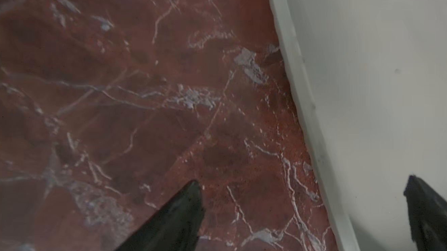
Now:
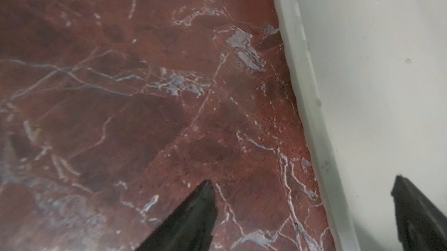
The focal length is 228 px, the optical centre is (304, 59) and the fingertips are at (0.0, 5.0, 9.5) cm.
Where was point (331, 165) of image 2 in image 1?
[325, 163]
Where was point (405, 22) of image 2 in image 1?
[393, 36]
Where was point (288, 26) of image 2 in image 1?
[286, 44]
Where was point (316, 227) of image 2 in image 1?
[319, 226]
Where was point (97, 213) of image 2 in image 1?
[125, 213]
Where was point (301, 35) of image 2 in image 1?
[297, 51]
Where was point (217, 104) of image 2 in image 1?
[227, 115]
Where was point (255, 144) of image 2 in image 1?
[260, 150]
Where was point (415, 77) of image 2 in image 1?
[405, 85]
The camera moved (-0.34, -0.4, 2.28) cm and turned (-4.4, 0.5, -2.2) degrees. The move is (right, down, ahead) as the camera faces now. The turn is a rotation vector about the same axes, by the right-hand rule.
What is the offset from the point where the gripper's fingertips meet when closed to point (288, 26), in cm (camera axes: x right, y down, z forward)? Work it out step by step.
In image 1: (286, 44)
Lens distortion: small
Corrected for the turn = (286, 44) rotated by (4.4, -0.5, 2.2) degrees = (285, 26)
Shift in x = 285 - 288 = -3 px, too small to triangulate
Depth: about 10.9 cm
Right of the camera = (x - centre x) * depth / focal length = (288 - 304) * 10.9 / 228 = -0.8 cm
Down from the camera = (y - centre y) * depth / focal length = (26 - 59) * 10.9 / 228 = -1.6 cm
From the fingertips = (right, down, depth) - fingertips = (-0.8, -1.6, 10.9) - (0.0, 5.0, 9.5) = (-0.8, -6.6, 1.4) cm
Between the fingers? no
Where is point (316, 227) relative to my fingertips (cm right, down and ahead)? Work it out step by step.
In image 1: (319, 226)
Lens distortion: small
Corrected for the turn = (319, 226) rotated by (4.4, -0.5, 2.2) degrees = (311, 201)
Shift in y = 201 - 227 = -26 px
Pixels from centre = 201 - 59 = 142 px
Depth = (focal length * move down - pixels from centre * move ahead) / shift = (228 * (-0.4) - 142 * 2.28) / (-26) = (-91.2 - 323.76) / (-26) = -414.96 / (-26) = 16.0 cm
Right of the camera: about 0.9 cm
Down from the camera: about 11.1 cm
From the fingertips = (right, down, depth) - fingertips = (0.9, 11.1, 16.0) - (0.0, 5.0, 9.5) = (0.9, 6.1, 6.5) cm
Between the fingers? no
